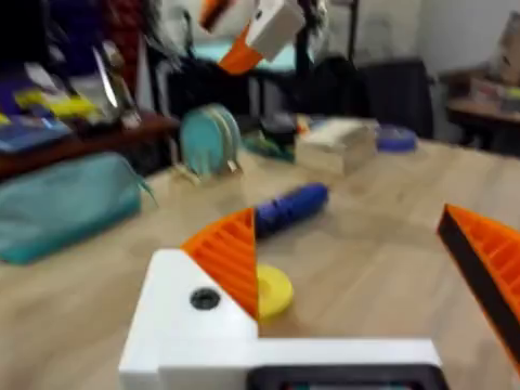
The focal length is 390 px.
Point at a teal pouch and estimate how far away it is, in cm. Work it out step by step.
Pixel: (56, 205)
Opposite edges: (46, 168), (77, 240)
Size in the image = √((77 - 46)² + (240 - 168)²) = 78 px
True size ≈ 11.2 cm
Depth = focal length · true size / size in the image = 390 · 11.2 / 78 = 56.0 cm
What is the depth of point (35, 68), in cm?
177.2
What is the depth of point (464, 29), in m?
2.104
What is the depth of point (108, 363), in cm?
38.6
